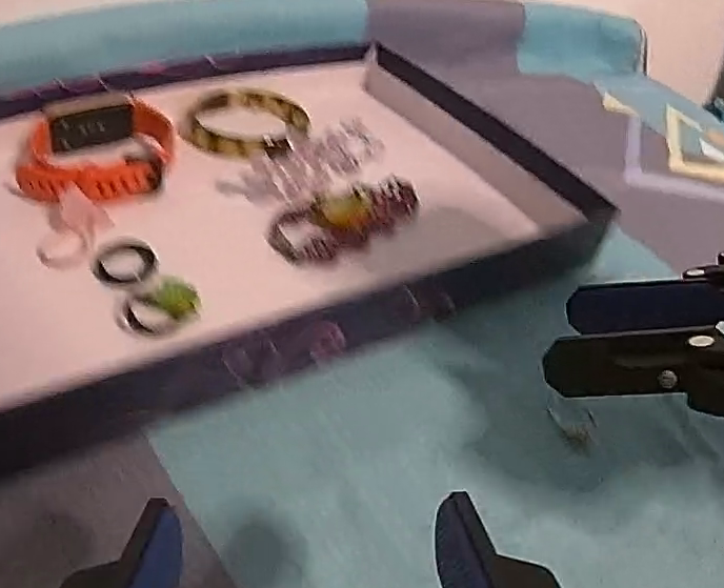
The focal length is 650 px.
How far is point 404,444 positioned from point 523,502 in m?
0.04

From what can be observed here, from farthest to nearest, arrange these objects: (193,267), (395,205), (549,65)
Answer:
(549,65) → (395,205) → (193,267)

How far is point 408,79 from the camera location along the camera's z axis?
355mm

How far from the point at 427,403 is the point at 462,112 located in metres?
0.18

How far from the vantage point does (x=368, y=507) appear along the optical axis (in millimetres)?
173

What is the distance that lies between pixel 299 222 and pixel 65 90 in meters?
0.13

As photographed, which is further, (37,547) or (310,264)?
(310,264)

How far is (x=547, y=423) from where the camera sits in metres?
0.21

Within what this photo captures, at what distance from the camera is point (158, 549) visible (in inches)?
3.90

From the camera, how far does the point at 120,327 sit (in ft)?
0.67

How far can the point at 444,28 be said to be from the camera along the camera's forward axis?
47.4 centimetres

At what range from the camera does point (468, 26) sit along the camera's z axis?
488 millimetres

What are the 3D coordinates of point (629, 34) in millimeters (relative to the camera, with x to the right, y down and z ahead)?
(286, -277, 607)

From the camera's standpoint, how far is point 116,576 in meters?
0.09

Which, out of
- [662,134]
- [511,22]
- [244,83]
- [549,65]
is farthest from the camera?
[549,65]

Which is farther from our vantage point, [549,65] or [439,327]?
[549,65]

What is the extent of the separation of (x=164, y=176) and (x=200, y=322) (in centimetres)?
8.6

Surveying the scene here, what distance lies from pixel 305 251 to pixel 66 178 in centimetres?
10.1

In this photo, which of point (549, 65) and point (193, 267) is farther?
point (549, 65)

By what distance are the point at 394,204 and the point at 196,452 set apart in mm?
145

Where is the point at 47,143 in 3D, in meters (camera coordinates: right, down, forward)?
(-0.142, -0.072, 0.266)

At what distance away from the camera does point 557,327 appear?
9.77 inches

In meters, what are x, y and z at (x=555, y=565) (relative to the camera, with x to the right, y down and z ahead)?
(0.056, 0.076, 0.167)
